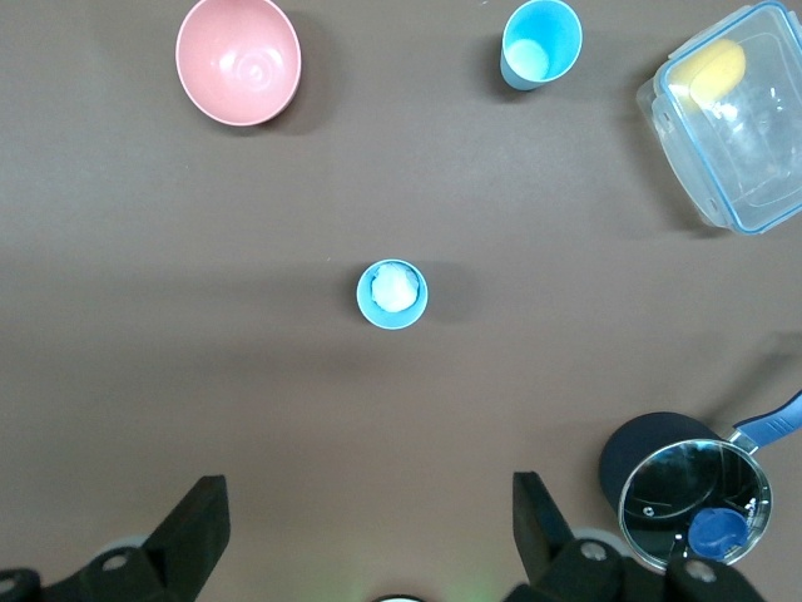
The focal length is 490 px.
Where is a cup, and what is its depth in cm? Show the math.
Location: (541, 43)
Endpoints: (503, 45), (580, 45)
Span in pixels = 580 - 503 = 77 px
Real span: about 8.1 cm
Depth = focal length * real span / span in pixels = 490 * 8.1 / 77 = 51.5 cm
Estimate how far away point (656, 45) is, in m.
0.531
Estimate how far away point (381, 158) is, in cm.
56.9
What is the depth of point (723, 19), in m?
0.525
